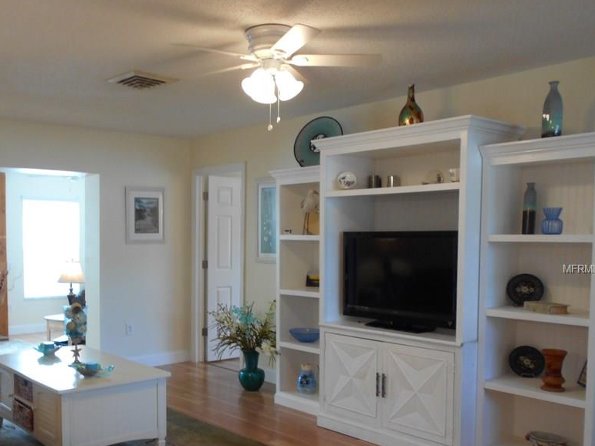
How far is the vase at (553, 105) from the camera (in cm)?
336.6
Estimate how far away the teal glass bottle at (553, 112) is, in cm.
336.6
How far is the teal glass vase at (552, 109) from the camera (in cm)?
336.6
